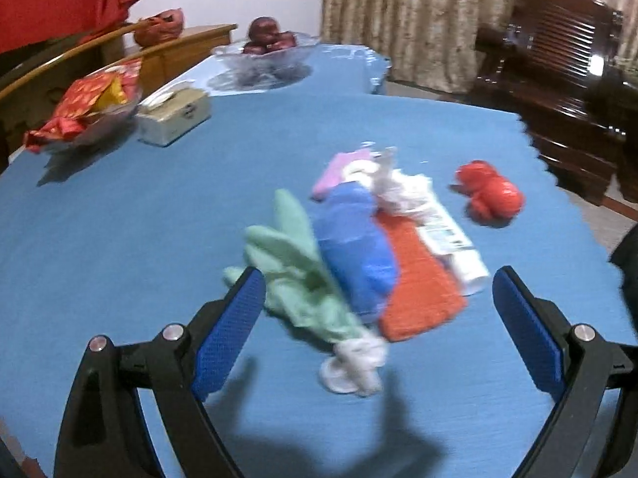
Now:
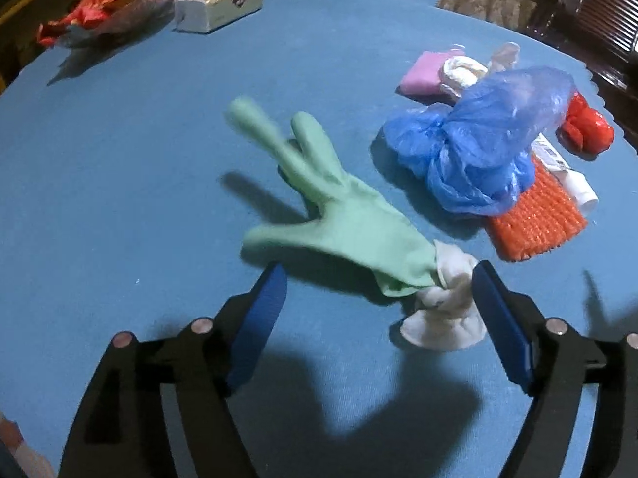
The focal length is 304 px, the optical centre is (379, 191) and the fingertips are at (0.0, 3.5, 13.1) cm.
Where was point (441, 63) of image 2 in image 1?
[343, 169]
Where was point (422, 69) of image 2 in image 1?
[331, 175]
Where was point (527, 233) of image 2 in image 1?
[403, 319]
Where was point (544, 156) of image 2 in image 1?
[438, 240]
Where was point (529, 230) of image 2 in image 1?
[405, 315]
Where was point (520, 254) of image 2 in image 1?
[396, 337]
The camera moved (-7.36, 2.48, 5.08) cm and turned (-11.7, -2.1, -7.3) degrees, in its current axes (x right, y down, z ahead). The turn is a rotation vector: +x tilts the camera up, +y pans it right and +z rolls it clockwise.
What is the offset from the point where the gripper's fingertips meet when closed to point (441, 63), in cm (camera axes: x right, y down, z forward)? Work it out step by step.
Match in image 1: (343, 169)
Lens distortion: small
Without the rotation = (343, 169) rotated by (11.7, 2.1, 7.3) degrees = (360, 101)
Parallax in x = 360 - 441 = -81 px
Pixels from centre = 360 - 379 = -19 px
Depth = (focal length * move right - pixels from centre * move ahead) / parallax = (304 * (-7.36) - (-19) * 5.08) / (-81) = (-2237.44 - (-96.52)) / (-81) = -2140.92 / (-81) = 26.4 cm
Right of the camera ≈ 5.8 cm
Down from the camera ≈ -12.0 cm
Offset = (right, down, depth) - fingertips = (5.8, -12.0, 26.4) - (0.0, 3.5, 13.1) = (5.8, -15.5, 13.3) cm
Between the fingers? no
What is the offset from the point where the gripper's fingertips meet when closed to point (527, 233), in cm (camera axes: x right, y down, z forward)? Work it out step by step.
Match in image 1: (403, 319)
Lens distortion: too large to triangulate
Depth by eye ≈ 16.4 cm
Right of the camera ≈ 8.8 cm
Down from the camera ≈ 2.5 cm
Offset = (right, down, depth) - fingertips = (8.8, 2.5, 16.4) - (0.0, 3.5, 13.1) = (8.8, -1.0, 3.3) cm
Between the fingers? no
